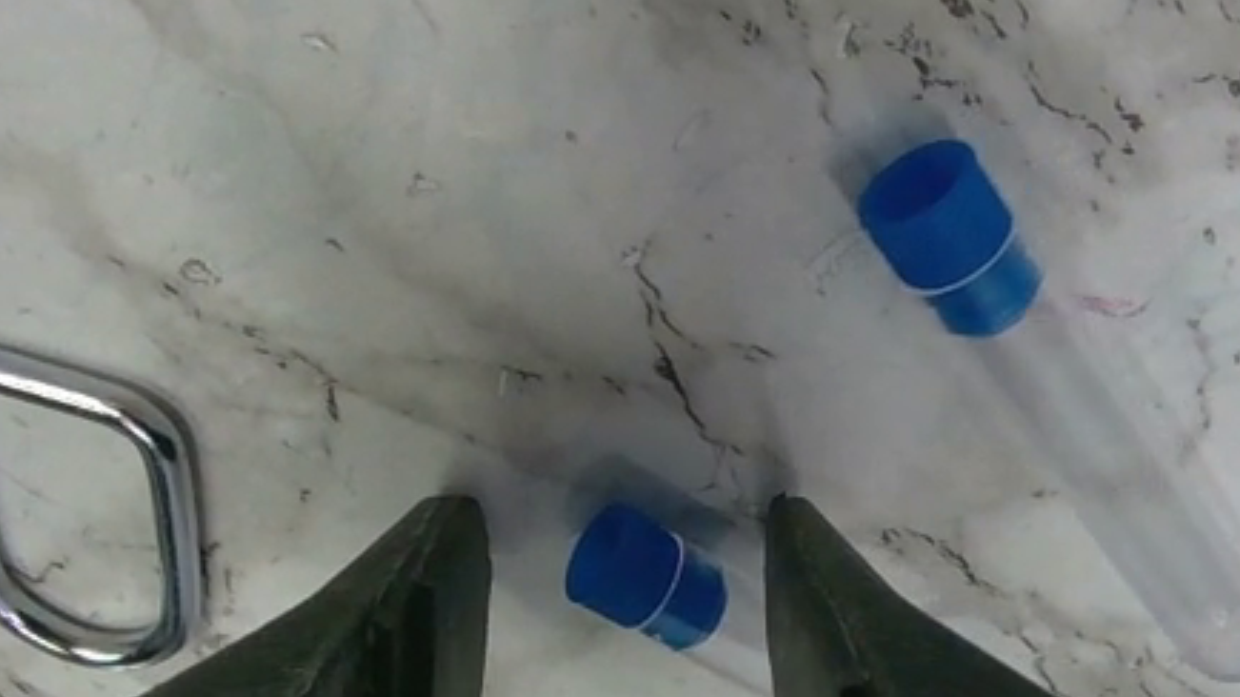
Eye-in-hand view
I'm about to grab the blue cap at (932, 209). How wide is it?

1.2 centimeters

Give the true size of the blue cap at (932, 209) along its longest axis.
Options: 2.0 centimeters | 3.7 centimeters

2.0 centimeters

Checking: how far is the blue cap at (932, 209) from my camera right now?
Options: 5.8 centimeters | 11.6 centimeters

11.6 centimeters

